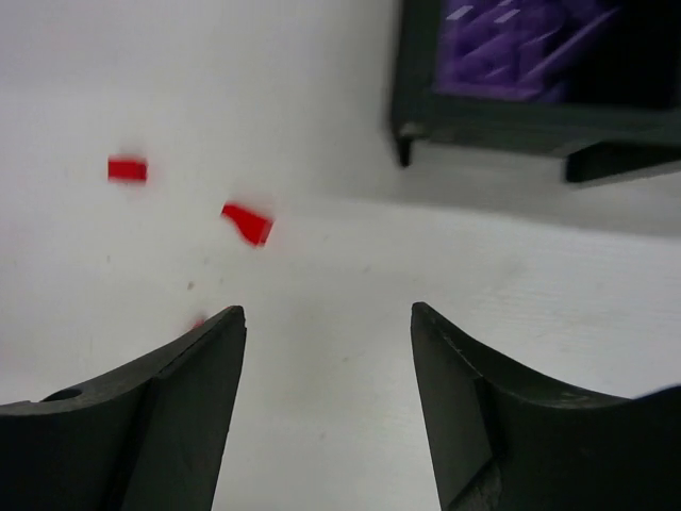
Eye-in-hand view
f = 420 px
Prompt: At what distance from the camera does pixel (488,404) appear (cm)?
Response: It's about 7.1 centimetres away.

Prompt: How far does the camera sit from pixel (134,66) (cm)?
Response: Somewhere near 29.9 centimetres.

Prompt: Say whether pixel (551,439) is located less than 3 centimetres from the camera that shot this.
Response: No.

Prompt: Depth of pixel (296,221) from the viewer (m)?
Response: Roughly 0.288 metres from the viewpoint.

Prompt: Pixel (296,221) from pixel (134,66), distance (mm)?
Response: roughly 163 millimetres

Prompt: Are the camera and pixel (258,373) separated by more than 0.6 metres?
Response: No.

